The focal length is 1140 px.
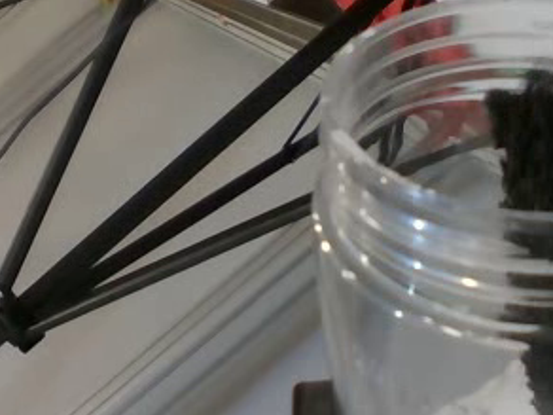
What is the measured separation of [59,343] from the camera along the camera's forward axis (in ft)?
4.93

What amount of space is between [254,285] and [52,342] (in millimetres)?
484

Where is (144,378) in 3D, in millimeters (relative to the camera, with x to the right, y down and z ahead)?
(-131, 171, 1140)

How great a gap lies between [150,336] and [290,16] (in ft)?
2.12

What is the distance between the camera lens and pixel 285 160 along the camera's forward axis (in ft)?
3.53

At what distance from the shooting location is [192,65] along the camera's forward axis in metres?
2.17

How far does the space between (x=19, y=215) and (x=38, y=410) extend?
2.687 ft

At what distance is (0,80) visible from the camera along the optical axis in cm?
324.1

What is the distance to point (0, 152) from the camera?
8.373 ft

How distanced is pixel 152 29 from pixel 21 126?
392 mm

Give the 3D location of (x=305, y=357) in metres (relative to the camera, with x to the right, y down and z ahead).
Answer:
(0.029, 0.146, 1.111)

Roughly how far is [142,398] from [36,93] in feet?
6.02

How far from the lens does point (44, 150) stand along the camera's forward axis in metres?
2.38

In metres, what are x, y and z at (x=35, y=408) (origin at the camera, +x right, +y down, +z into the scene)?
(-0.296, 0.247, 1.407)

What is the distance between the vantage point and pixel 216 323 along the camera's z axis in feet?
3.74

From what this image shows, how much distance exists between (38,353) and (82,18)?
69.60 inches

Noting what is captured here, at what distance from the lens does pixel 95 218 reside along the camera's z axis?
6.164ft

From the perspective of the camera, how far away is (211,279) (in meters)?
1.33
